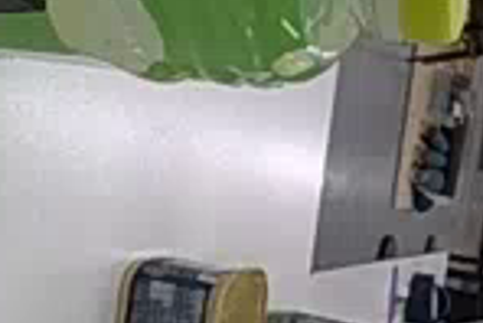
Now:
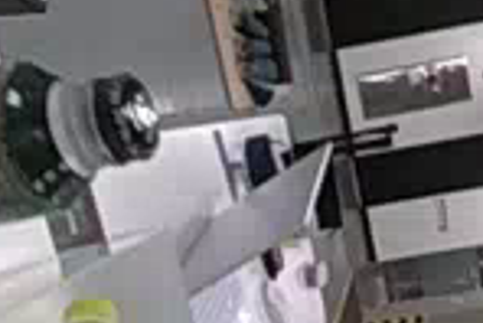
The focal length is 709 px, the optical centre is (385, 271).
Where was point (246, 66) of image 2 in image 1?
[418, 173]
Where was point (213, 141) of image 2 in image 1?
[390, 275]
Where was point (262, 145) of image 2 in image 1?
[426, 285]
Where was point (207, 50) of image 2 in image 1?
[391, 150]
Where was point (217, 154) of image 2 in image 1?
[388, 287]
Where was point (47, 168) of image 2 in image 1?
out of view
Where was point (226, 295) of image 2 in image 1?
out of view
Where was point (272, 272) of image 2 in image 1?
out of view
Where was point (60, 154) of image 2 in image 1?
out of view
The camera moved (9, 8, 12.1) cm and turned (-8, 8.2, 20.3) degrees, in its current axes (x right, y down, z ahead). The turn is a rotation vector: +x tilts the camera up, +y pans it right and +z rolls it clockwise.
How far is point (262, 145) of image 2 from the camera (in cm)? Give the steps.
In image 1: (426, 285)
Lens distortion: small
With the camera's turn undone = (426, 285) rotated by (8, -8.2, -20.3) degrees = (311, 190)
Parallax in x = 311 - 262 = 49 px
Pixels from centre = 311 - 385 = -74 px
Depth = (focal length · move right - pixels from centre · move ahead) / parallax = (709 · 9 - (-74) · 12.1) / 49 = (6381 - (-895.4)) / 49 = 7276.4 / 49 = 148.5 cm
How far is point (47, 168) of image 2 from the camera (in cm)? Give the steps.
In image 1: out of view, so can't triangulate
Depth ≈ 29.4 cm
